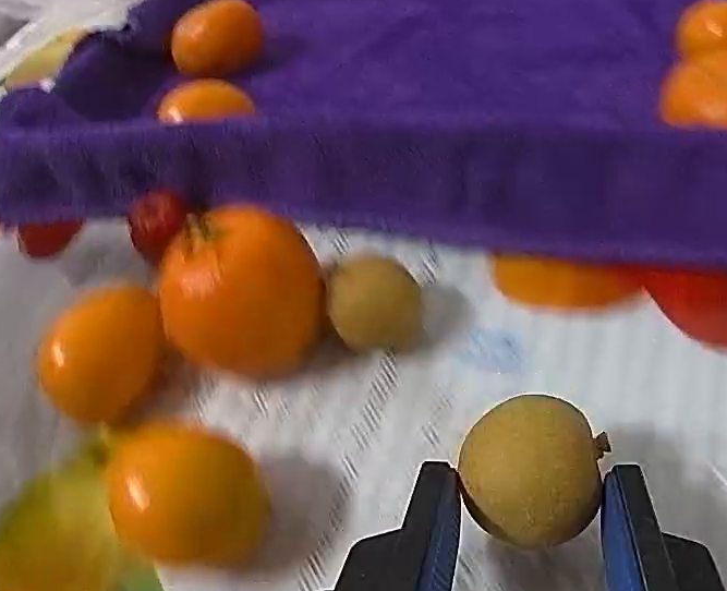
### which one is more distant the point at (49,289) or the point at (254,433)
The point at (49,289).

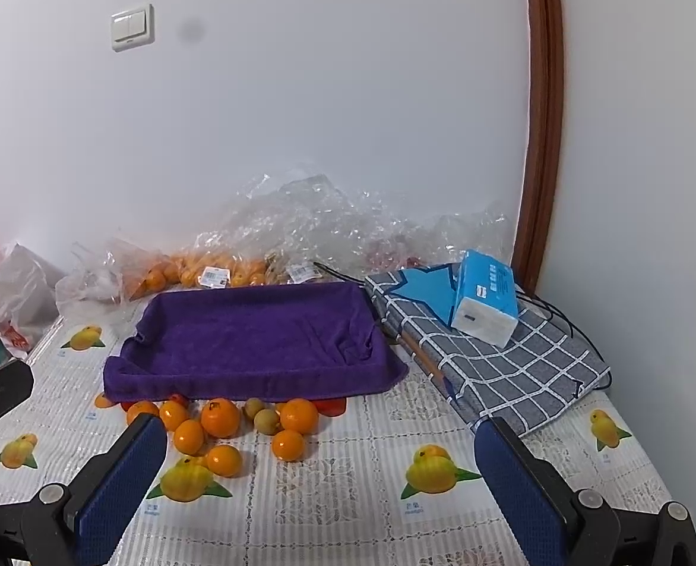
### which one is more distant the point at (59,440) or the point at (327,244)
The point at (327,244).

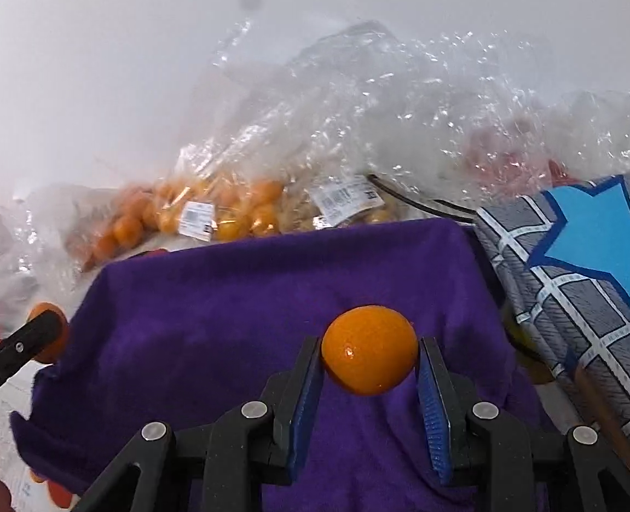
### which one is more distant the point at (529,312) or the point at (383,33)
The point at (383,33).

